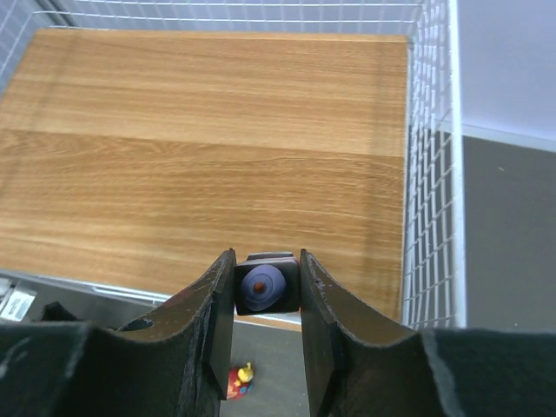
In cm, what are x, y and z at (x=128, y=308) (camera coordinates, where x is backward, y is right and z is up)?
(-60.7, -26.9, -17.5)

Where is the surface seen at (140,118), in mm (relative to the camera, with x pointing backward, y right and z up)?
(-230, -93, 63)

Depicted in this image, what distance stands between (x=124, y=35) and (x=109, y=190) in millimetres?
133

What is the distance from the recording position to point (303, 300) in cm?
9.1

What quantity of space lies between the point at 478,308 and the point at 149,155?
0.551 meters

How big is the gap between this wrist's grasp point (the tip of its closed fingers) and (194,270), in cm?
6.0

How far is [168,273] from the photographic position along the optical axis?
19.0cm

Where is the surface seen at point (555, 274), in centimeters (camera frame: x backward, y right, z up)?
(-54.4, 44.9, -10.3)

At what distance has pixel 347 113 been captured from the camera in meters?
0.213

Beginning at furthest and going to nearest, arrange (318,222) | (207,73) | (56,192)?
(207,73) → (56,192) → (318,222)

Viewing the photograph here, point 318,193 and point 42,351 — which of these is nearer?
point 42,351

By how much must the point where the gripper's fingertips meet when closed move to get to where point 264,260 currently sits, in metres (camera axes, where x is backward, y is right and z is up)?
(0.021, -0.001, 0.002)

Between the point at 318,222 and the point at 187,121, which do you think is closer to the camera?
the point at 318,222

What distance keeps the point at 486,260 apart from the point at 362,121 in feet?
1.579

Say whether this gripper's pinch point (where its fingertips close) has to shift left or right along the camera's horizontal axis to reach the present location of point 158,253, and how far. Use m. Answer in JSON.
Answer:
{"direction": "left", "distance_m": 0.065}

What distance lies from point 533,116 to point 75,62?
0.684 m

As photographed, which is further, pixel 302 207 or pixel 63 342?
pixel 302 207

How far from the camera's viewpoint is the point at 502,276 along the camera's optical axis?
1.813ft

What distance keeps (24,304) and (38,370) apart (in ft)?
1.550

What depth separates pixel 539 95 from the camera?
1.775ft

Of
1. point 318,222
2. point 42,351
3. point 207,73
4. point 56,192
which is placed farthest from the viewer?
point 207,73

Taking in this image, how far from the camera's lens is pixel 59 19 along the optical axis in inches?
10.72

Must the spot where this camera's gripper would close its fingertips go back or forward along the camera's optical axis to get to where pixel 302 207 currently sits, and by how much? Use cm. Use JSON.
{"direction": "forward", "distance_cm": 4.6}

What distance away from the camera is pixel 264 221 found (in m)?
0.194

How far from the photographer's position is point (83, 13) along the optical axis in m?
0.262

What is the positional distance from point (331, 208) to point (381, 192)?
0.030 m

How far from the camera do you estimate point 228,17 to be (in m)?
0.242
